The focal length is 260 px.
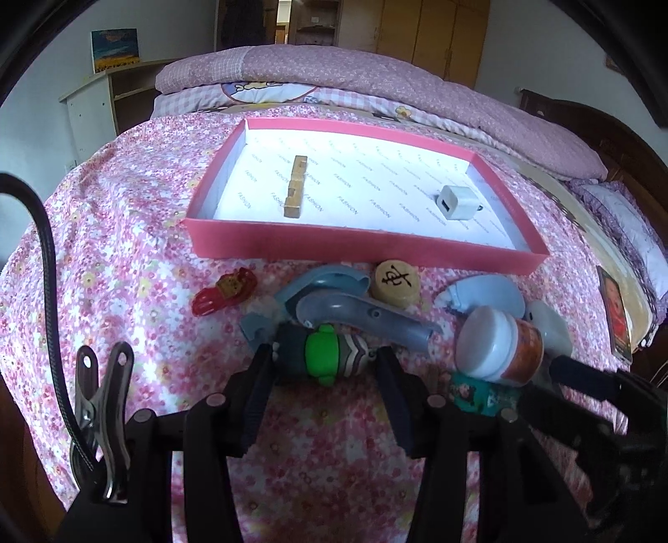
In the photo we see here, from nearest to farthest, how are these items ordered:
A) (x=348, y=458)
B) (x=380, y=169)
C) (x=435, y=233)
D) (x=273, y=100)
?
(x=348, y=458), (x=435, y=233), (x=380, y=169), (x=273, y=100)

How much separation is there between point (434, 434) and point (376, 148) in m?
0.28

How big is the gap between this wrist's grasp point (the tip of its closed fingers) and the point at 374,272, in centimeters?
5.8

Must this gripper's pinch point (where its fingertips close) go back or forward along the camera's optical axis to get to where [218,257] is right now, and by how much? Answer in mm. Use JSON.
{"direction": "forward", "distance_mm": 20}

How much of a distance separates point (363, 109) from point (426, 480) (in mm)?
788

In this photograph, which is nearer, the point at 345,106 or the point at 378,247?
the point at 378,247

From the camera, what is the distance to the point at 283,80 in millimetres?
534

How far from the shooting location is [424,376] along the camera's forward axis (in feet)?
0.41

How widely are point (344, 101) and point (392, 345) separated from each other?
71.5 centimetres

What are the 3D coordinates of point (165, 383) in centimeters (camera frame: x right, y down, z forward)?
(-8.2, 5.0, 10.8)

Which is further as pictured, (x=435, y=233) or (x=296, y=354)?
(x=435, y=233)

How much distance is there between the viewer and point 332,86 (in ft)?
1.82

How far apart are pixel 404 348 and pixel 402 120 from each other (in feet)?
2.35

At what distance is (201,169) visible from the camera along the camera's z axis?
21.0 centimetres

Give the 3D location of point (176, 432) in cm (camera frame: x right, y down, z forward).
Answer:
(-4.7, 4.7, 6.3)

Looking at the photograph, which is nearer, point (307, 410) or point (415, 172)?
point (307, 410)

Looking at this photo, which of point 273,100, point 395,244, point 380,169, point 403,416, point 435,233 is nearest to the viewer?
point 403,416

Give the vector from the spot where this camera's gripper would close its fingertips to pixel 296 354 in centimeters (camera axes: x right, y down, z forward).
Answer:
(-1.2, -0.4, -2.0)

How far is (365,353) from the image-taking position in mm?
113

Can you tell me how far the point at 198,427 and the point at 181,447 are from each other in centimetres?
1.4

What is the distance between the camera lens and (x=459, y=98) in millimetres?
565

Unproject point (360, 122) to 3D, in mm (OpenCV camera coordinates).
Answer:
(65, -289, 383)

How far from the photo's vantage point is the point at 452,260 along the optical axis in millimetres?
159

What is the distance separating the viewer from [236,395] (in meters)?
0.08

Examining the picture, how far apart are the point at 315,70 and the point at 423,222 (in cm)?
62.6

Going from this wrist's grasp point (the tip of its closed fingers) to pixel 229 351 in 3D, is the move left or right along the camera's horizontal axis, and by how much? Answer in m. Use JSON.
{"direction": "left", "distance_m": 0.048}

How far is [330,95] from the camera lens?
574mm
